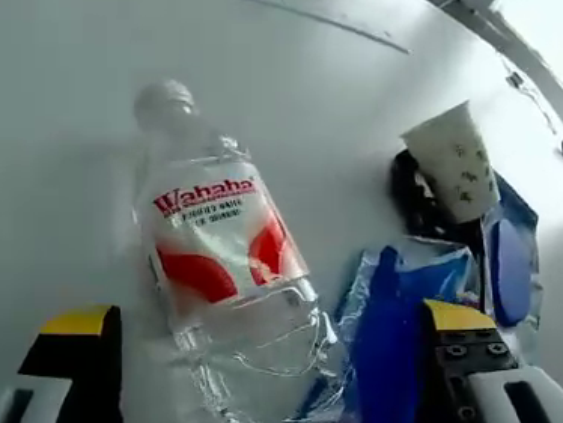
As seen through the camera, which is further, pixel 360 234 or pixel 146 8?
pixel 146 8

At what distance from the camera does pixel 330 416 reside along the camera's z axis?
0.129 metres

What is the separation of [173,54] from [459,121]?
22.0 centimetres

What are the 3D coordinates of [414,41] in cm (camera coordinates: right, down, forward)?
(25.2, -30.1, 48.7)

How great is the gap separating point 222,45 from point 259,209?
19.8cm

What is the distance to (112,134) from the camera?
0.533ft

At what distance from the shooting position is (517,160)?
42.4cm

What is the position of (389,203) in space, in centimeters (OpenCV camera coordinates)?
(7.9, -0.4, 22.6)

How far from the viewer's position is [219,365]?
130 mm

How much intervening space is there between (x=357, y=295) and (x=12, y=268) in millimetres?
175

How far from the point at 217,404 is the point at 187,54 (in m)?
0.237

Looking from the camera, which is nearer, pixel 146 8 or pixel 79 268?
pixel 79 268

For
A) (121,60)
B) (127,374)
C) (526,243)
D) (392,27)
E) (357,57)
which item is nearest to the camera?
(127,374)

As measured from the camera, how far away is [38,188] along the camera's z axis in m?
0.129

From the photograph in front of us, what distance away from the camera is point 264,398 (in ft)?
0.427

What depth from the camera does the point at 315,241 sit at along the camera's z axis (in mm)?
184

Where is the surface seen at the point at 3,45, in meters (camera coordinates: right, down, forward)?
(-0.217, -0.123, 0.151)

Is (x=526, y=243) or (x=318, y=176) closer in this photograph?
(x=318, y=176)

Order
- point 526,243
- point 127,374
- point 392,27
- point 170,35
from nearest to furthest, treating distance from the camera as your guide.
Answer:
point 127,374 → point 170,35 → point 526,243 → point 392,27

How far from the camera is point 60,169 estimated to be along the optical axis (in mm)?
139

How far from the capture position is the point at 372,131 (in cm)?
26.5

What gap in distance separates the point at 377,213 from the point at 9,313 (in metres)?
0.225

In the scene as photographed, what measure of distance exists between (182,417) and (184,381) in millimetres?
17
